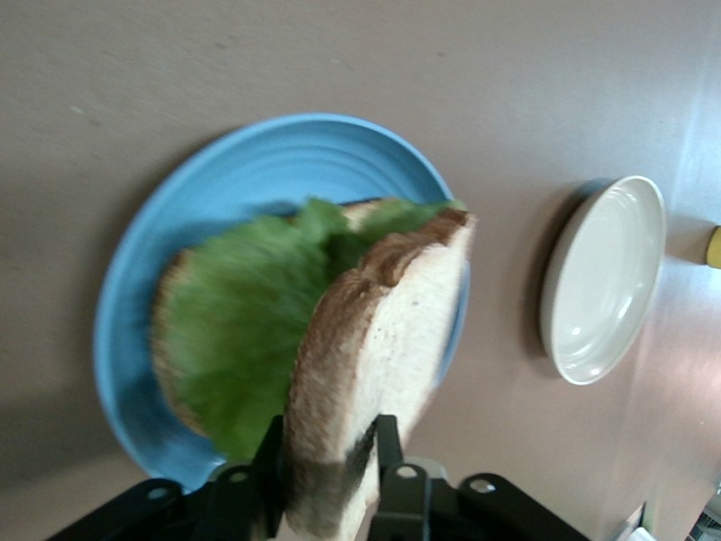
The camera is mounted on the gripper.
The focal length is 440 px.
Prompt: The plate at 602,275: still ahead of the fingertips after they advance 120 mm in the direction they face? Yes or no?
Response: yes

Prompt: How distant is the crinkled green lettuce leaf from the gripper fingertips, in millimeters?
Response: It measures 65 mm.

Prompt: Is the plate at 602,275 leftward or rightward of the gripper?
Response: The plate at 602,275? right.

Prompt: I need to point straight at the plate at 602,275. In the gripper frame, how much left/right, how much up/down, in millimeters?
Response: Shift 246 mm right and 38 mm up.

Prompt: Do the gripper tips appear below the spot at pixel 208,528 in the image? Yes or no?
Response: No.

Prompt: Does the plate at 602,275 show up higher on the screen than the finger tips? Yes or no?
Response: Yes.

